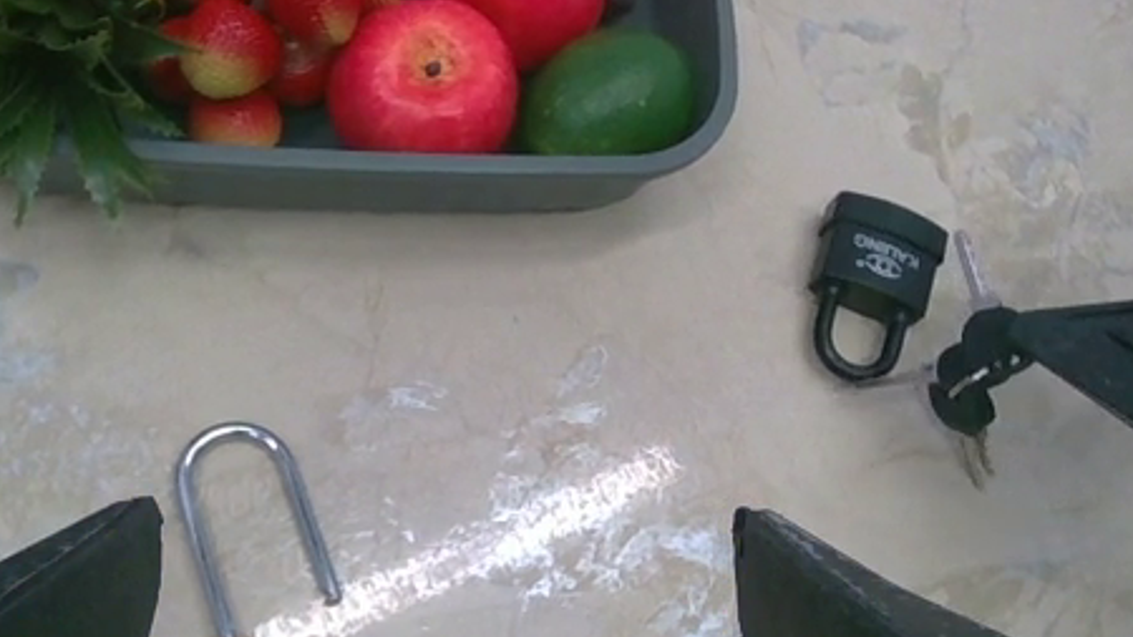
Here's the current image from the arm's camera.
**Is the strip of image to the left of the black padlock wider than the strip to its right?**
Yes

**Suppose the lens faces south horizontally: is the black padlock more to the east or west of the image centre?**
West

